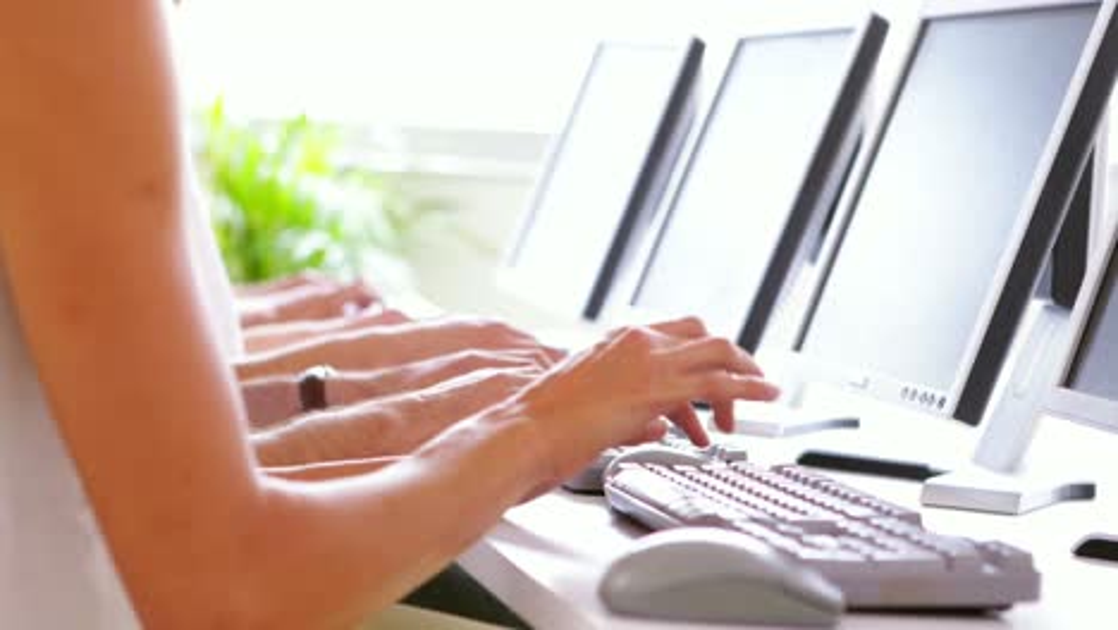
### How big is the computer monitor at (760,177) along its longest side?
Approximately 0.36 meters.

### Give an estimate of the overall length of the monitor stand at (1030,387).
Approximately 0.33 meters.

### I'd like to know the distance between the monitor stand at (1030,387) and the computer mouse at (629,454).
Approximately 0.44 meters.

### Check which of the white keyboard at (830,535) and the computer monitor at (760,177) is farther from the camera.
The computer monitor.

